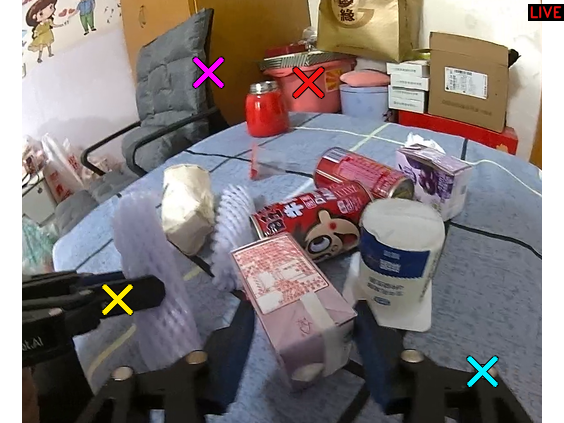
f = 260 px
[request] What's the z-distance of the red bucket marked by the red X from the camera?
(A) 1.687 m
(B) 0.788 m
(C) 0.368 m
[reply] B
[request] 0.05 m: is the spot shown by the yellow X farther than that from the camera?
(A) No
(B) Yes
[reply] B
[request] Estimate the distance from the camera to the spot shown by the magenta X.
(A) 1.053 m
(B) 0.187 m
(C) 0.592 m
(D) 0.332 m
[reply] C
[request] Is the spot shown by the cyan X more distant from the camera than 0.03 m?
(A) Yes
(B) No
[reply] A
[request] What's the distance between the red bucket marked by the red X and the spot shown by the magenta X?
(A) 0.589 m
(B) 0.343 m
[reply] B
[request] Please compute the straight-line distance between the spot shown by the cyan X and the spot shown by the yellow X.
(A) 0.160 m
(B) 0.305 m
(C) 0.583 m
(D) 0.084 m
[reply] A
